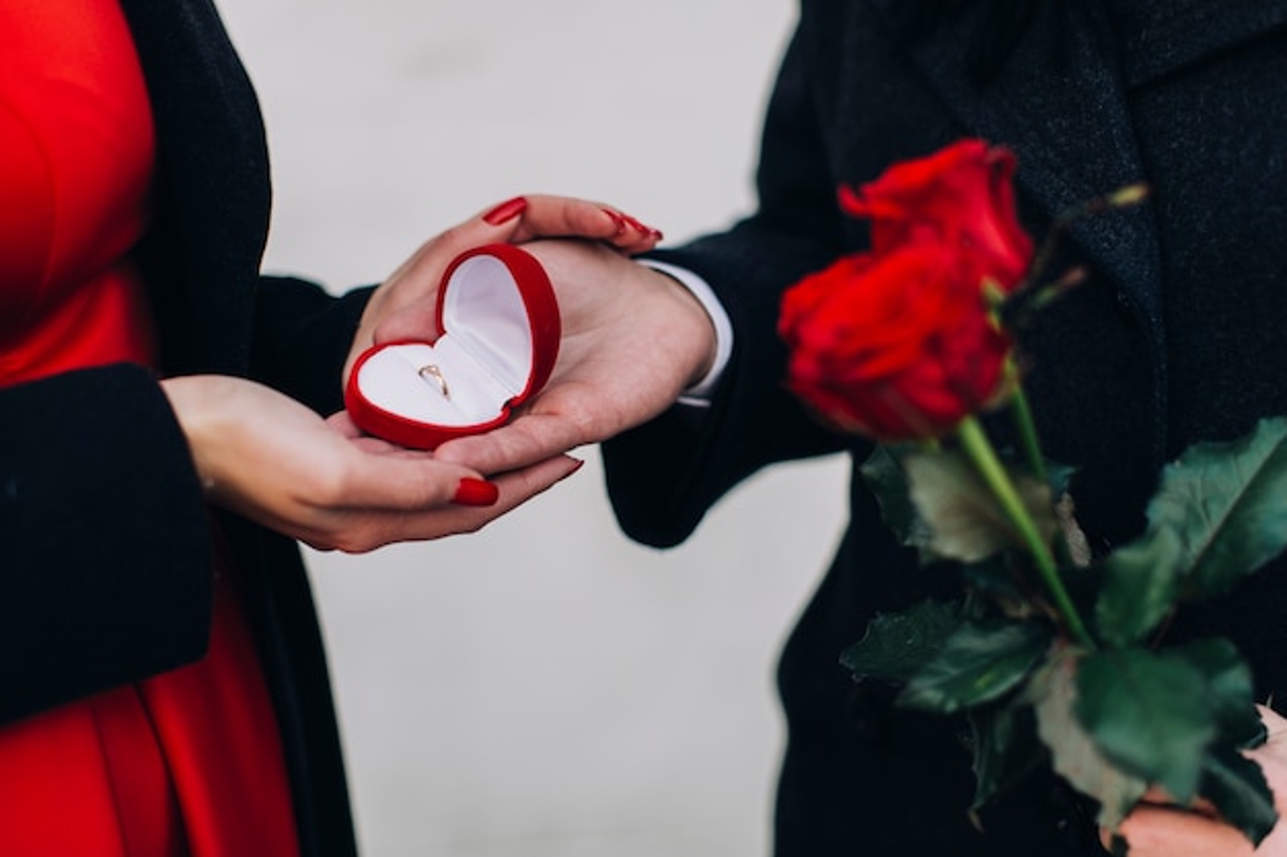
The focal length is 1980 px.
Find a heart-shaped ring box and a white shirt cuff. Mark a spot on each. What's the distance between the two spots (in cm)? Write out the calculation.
Heart-shaped ring box: pixel (463, 354), depth ~ 77.3 cm
White shirt cuff: pixel (716, 319), depth ~ 82.4 cm
Gap across the image ~ 10.2 cm
Depth gap = 82.4 - 77.3 = 5.1 cm
Straight-line distance = sqrt(gap across the image**2 + depth gap**2) = sqrt(10.2**2 + 5.1**2) = 11.4 cm
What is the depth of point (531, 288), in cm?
73.0
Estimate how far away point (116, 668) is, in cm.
63.6
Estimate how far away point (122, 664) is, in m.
0.636
